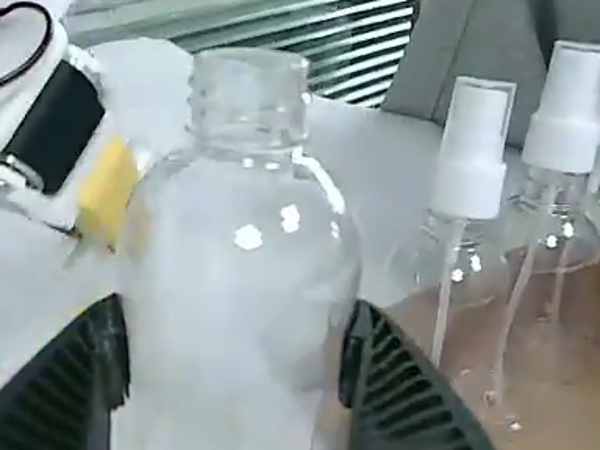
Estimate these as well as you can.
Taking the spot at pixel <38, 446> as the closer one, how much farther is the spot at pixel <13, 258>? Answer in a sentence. Compared with the spot at pixel <38, 446>, the spot at pixel <13, 258> is farther from the lens by 30.8 centimetres.
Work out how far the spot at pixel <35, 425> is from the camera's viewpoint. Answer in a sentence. Seen from the camera, the spot at pixel <35, 425> lies at a depth of 9.7 centimetres.
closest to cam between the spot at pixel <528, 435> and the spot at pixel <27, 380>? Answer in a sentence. Depth-wise, of the spot at pixel <528, 435> and the spot at pixel <27, 380>, the nearer is the spot at pixel <27, 380>.
